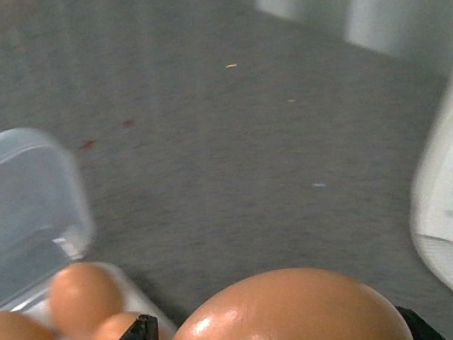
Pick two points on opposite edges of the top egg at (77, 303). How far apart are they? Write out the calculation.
Actual size: about 4.0 cm
Edges: (56, 325), (108, 273)
Size in the image = sqrt((108 - 56)^2 + (325 - 273)^2) = 74 px
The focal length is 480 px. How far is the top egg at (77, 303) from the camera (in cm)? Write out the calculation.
Depth = focal length * actual size / size in the image = 480 * 4.0 / 74 = 25.9 cm
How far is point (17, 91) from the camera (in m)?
0.548
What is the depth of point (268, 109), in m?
0.492
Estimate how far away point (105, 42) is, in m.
0.628
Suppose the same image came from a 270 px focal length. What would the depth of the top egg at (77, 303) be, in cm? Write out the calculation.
Depth = focal length * actual size / size in the image = 270 * 4.0 / 74 = 14.6 cm
